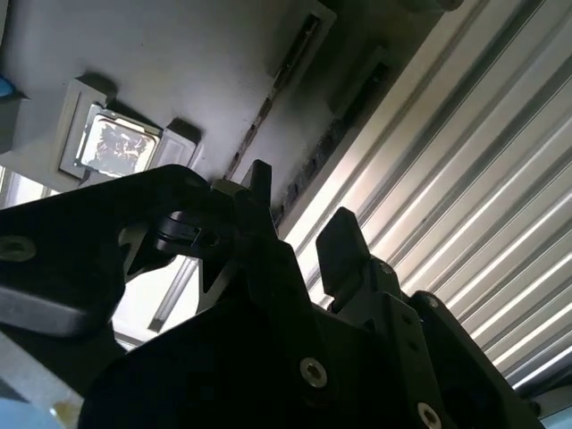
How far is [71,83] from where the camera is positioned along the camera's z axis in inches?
6.55

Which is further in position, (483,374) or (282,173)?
(282,173)

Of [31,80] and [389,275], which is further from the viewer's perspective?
[31,80]

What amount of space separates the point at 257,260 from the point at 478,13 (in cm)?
16.7

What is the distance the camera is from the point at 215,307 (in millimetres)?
79

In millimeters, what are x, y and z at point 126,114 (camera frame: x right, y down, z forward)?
(-83, -52, 183)

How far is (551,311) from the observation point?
0.26 meters

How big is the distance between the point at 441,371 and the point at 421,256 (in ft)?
0.51

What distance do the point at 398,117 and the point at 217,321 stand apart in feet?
0.52

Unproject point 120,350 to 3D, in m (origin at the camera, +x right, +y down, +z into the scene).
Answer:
(-0.031, 0.026, 0.065)

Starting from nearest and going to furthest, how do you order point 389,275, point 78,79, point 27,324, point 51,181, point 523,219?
point 27,324, point 389,275, point 78,79, point 51,181, point 523,219

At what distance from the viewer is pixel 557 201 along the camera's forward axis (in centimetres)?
21.7

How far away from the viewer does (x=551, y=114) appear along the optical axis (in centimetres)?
19.1

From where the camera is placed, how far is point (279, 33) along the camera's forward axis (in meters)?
0.17

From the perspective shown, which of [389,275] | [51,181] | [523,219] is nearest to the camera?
[389,275]

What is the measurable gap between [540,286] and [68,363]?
293 mm

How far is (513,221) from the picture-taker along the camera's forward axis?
224 mm

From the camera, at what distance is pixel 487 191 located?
0.21 metres

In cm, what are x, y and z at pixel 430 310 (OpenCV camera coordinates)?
(4.4, 2.9, 10.6)

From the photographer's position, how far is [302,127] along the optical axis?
0.19m

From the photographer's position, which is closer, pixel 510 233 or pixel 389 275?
pixel 389 275

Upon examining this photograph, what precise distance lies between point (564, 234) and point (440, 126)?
12.1cm

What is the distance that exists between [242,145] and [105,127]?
7.0cm
